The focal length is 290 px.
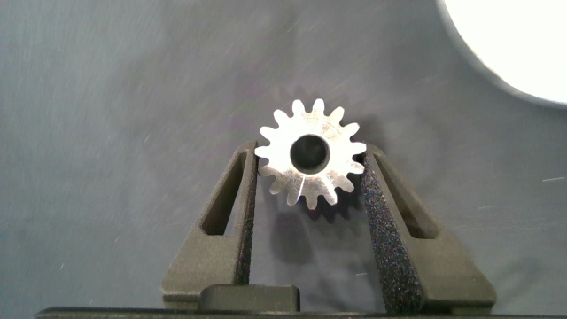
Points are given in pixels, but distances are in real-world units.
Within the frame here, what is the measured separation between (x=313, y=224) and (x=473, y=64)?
0.356 feet

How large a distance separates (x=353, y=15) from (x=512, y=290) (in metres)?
0.15

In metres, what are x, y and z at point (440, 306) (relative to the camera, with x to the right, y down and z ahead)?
(0.035, 0.033, 0.064)

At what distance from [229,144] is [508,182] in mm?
138

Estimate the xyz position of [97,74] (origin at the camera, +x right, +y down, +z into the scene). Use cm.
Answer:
(-9.6, -4.4, 14.7)

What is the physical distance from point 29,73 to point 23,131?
0.101 feet

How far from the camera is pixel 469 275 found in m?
0.07

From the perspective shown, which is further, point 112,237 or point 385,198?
point 112,237

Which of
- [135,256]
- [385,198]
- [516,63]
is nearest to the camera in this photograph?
[385,198]

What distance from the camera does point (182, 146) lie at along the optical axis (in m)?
0.15

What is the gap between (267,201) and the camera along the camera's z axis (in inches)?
5.71

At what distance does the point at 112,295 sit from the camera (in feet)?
0.51

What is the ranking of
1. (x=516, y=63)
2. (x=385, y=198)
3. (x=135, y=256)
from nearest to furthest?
(x=385, y=198) < (x=516, y=63) < (x=135, y=256)

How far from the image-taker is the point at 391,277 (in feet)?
0.28

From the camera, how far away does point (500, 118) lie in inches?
5.34

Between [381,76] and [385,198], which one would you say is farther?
[381,76]

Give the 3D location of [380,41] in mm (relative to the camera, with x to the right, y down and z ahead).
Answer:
(46, -56, 137)

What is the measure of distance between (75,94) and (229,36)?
86 mm

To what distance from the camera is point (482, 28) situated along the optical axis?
12.9 centimetres

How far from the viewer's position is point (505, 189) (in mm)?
138

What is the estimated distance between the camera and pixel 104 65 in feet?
0.48

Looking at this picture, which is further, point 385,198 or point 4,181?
point 4,181

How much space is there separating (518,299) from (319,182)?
0.12 m
